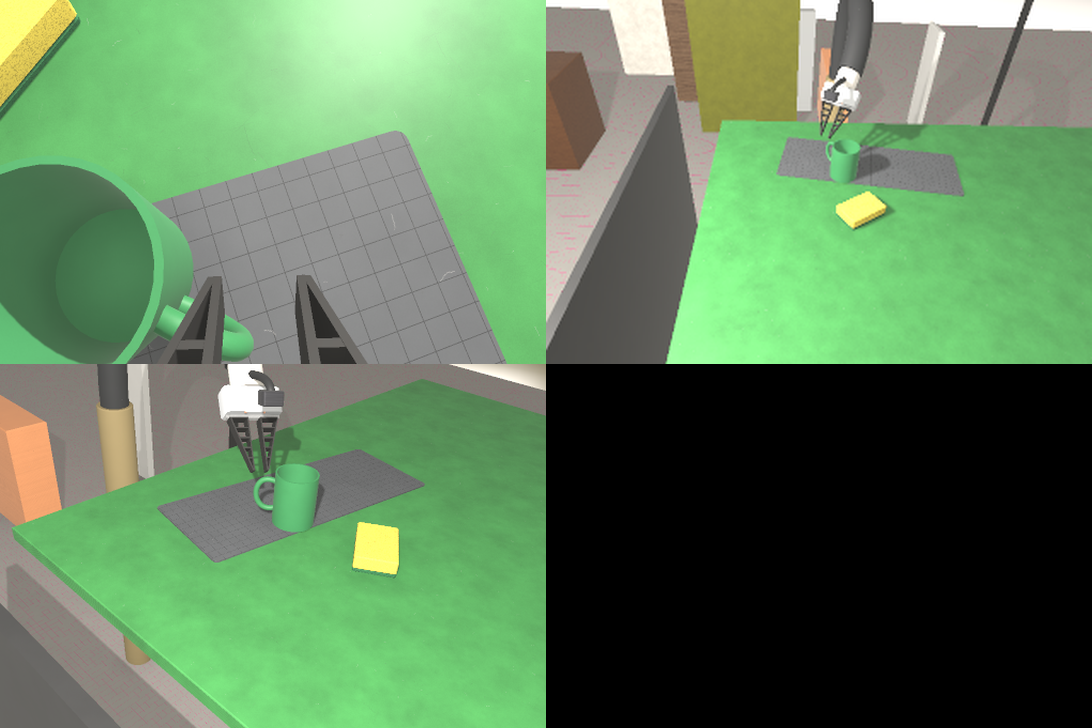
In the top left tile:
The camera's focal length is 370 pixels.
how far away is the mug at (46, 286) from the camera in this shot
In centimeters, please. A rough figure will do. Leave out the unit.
19
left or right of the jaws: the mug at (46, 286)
left
